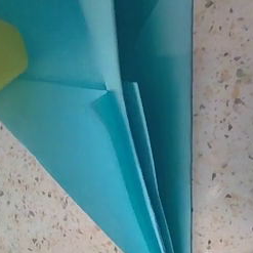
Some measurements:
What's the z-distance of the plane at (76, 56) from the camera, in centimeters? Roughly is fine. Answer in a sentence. The plane at (76, 56) appears at a camera distance of 14cm.
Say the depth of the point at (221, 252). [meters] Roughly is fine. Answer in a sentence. The point at (221, 252) sits 0.14m from the camera.
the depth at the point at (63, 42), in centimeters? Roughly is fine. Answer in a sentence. The point at (63, 42) is at a depth of 15cm.
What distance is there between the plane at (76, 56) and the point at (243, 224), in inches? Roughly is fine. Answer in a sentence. The actual distance between the plane at (76, 56) and the point at (243, 224) is close to 3in.
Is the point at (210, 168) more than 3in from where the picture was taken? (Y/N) Y
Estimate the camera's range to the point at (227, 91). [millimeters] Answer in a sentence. Looking through the camera, the point at (227, 91) is about 137mm away.
